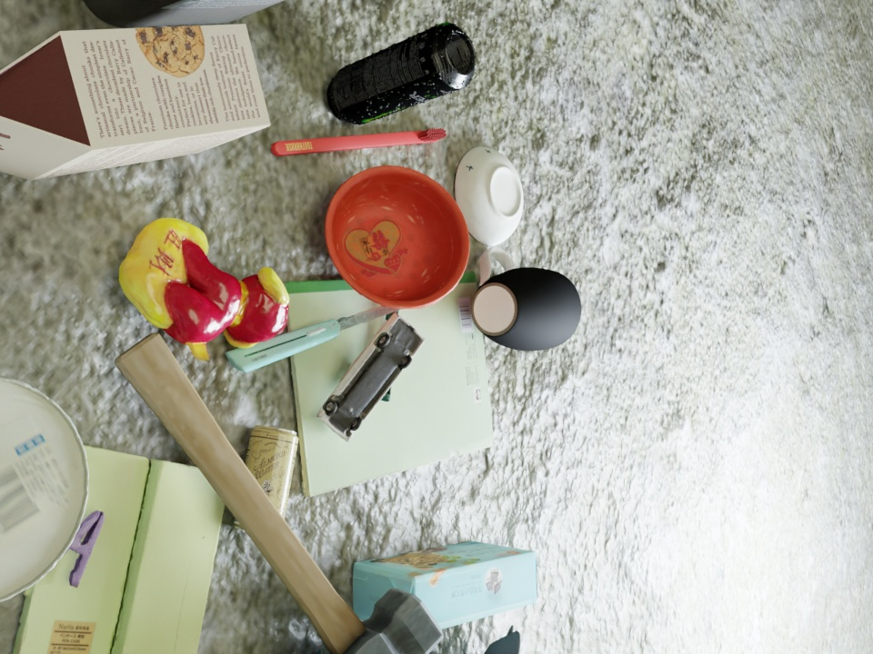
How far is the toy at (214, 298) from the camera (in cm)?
60.9
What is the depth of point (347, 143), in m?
0.748
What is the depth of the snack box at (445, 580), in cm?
75.3
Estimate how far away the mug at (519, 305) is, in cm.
83.4
